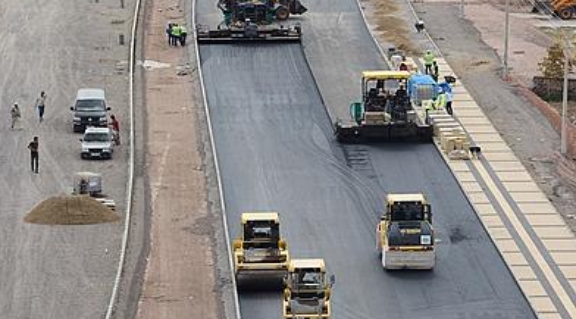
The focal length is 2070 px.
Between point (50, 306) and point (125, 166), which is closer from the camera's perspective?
point (50, 306)

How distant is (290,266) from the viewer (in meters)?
57.3

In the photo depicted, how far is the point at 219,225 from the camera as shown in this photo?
68.3 m

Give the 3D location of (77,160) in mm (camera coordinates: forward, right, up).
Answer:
(78807, -8027, -56)

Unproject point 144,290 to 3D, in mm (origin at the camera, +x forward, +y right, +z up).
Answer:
(62044, -4291, -3916)

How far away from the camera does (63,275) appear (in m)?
64.0

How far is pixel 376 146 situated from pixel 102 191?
35.7 feet

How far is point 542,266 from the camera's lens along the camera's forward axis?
208ft

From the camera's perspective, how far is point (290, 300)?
5577 cm

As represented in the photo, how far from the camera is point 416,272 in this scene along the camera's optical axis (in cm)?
6271

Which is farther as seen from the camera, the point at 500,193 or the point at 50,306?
the point at 500,193

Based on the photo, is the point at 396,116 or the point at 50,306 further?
the point at 396,116

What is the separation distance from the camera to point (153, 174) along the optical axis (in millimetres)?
76005

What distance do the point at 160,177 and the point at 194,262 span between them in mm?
11156

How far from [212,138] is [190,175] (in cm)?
450

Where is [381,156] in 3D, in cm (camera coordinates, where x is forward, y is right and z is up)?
(7651, 345, 11)

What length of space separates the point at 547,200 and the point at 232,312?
1646cm

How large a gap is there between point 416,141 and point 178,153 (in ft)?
29.7

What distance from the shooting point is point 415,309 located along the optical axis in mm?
59247

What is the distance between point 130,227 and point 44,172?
935cm

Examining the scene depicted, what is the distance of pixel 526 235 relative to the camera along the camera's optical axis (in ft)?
219
